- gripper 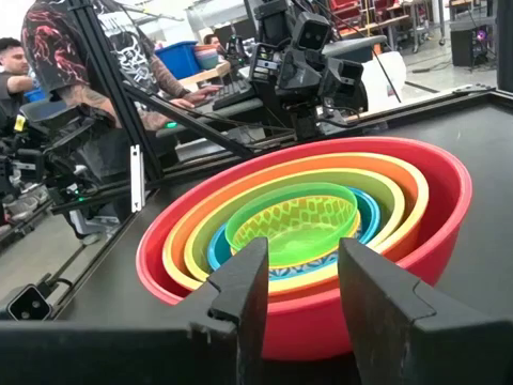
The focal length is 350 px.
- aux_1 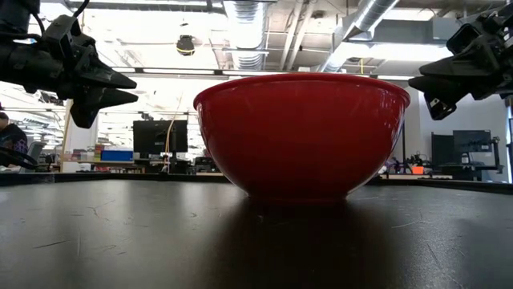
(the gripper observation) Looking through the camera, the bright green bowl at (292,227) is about 335 millimeters away.
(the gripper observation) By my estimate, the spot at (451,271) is 294 millimeters from the camera.
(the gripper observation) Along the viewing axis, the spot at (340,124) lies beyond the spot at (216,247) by 491 millimeters.
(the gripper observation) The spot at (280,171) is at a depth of 371 millimeters.
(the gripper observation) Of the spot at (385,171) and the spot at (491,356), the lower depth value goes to the spot at (491,356).
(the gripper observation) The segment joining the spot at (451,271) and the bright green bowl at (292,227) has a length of 144 millimeters.
